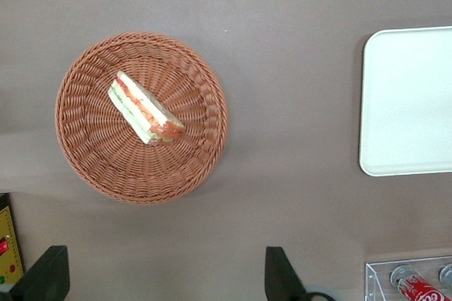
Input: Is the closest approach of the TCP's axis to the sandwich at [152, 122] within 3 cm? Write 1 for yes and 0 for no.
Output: 0
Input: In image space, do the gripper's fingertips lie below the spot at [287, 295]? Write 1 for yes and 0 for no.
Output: 0.
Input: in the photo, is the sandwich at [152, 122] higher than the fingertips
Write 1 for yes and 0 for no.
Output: 1.
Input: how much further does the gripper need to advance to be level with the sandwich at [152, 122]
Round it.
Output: 0.35 m ahead.
